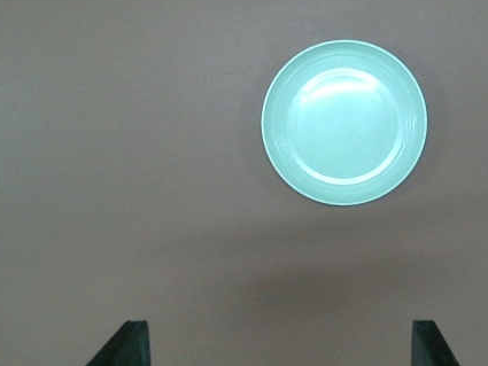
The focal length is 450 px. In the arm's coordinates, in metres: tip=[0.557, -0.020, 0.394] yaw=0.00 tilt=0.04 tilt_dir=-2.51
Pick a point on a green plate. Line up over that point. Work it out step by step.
Green plate: at (343, 119)
Where the gripper would land: (311, 178)
Offset right in the image ≈ 0.040 m
Offset up in the image ≈ 0.070 m
Image right, in the arm's axes = (cos(yaw), sin(yaw)) = (cos(0.00), sin(0.00)) = (1.000, 0.000)
Image up, in the arm's axes = (-sin(yaw), cos(yaw)) = (0.000, 1.000)
Move = offset right * image right + offset up * image up = 0.040 * (1.000, 0.000) + 0.070 * (0.000, 1.000) = (0.040, 0.070) m
Goal = tip + move = (0.557, -0.020) + (0.040, 0.070) = (0.597, 0.050) m
Length of the move = sqrt(0.040^2 + 0.070^2) = 0.081 m
Lined up to begin with (within 0.02 m)? 0.081 >= 0.02, so no
